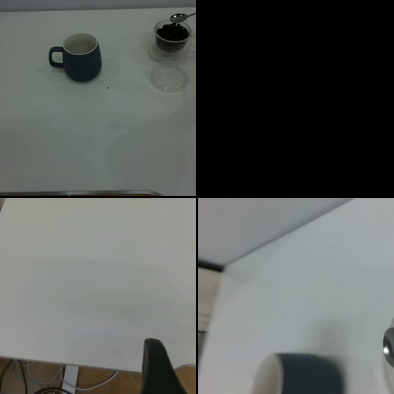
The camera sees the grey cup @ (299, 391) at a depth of 35.5 cm.
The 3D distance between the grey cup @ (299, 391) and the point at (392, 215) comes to 23.1 cm.
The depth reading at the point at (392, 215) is 39.5 cm.
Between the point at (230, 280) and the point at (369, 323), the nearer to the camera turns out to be the point at (369, 323).
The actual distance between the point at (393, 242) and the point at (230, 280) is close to 58.8 cm.
